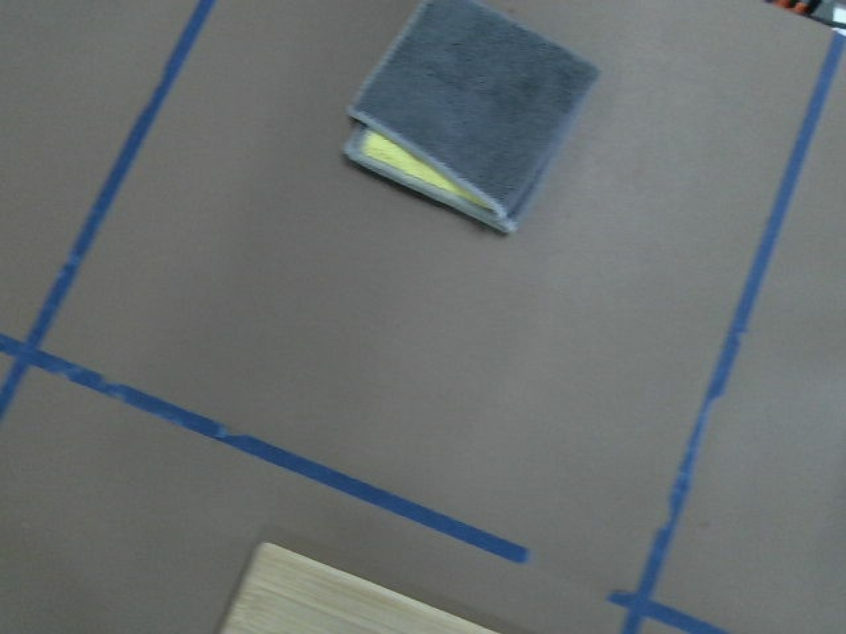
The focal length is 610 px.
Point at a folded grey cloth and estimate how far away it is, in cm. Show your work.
Position in the image: (471, 106)
Edges: (380, 62), (553, 156)
Apparent size = √((553 − 380)² + (156 − 62)²) = 197 px
Real size ≈ 12.4 cm
Depth = focal length × real size / apparent size = 610 × 12.4 / 197 = 38.4 cm
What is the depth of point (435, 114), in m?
0.380
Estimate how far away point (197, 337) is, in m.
0.368
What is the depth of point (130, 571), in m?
0.348
